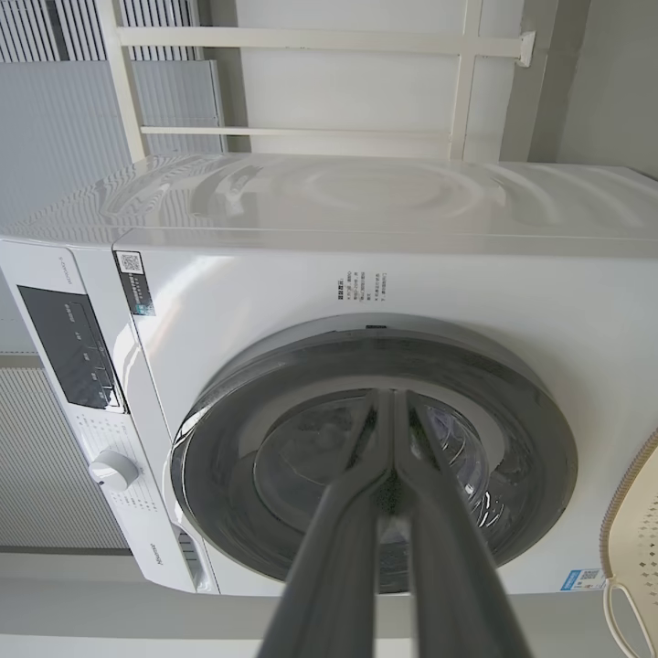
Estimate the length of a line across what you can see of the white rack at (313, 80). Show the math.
Real size ≈ 77.3 cm
Edge pixels: (113, 80), (472, 80)
Size in the image = 472 - 113 = 359 px
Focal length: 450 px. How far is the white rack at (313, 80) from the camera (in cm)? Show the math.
Distance from the camera = focal length × real size / size in the image = 450 × 77.3 / 359 = 96.9 cm
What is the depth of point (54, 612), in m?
1.517
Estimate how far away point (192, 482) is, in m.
0.473
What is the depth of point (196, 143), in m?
1.081
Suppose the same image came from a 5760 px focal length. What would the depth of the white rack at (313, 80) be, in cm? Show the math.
Distance from the camera = focal length × real size / size in the image = 5760 × 77.3 / 359 = 1240.2 cm
